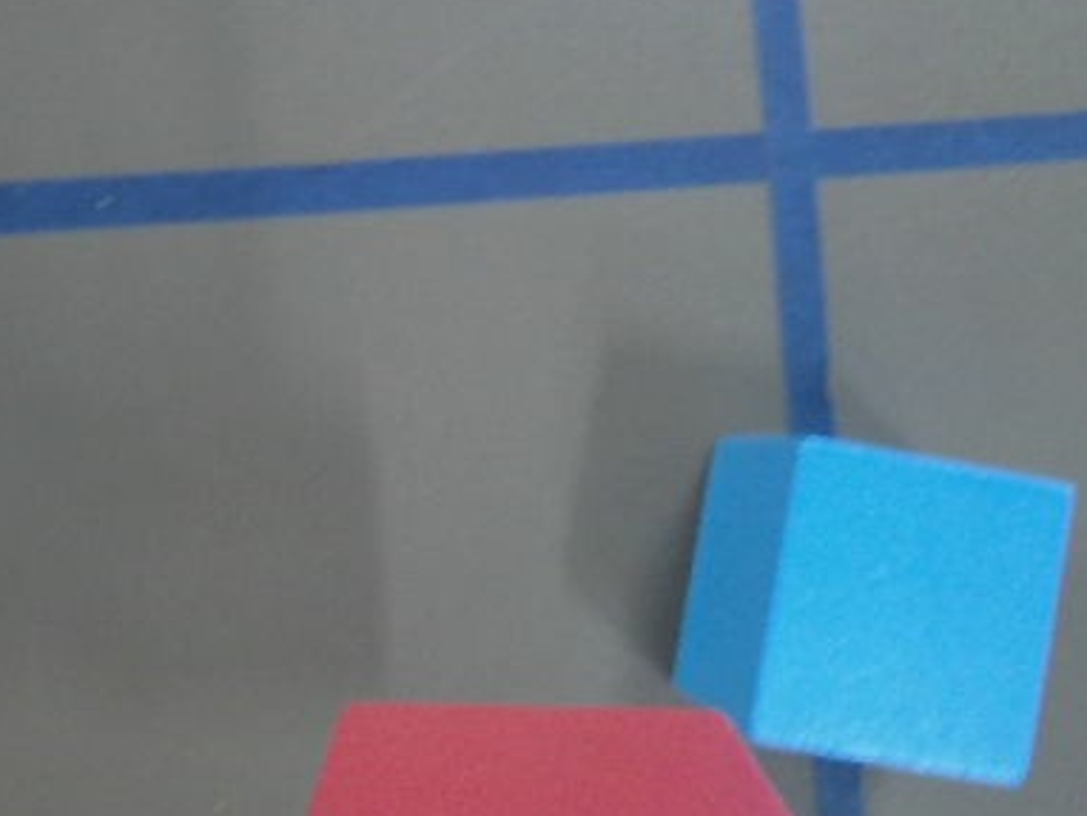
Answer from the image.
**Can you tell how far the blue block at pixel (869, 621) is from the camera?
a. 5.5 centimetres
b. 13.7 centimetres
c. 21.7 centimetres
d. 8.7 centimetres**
c. 21.7 centimetres

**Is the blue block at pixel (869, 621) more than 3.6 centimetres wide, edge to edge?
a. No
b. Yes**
b. Yes

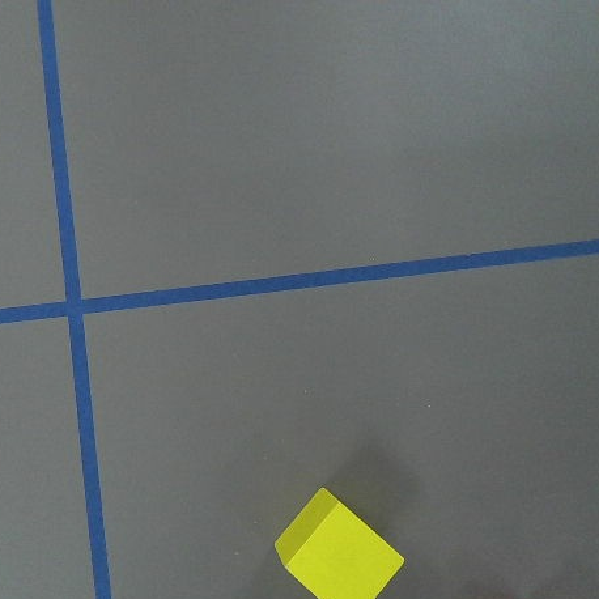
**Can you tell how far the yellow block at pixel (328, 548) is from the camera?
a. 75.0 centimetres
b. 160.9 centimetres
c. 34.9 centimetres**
c. 34.9 centimetres

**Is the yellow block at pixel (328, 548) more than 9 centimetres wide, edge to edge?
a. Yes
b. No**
b. No

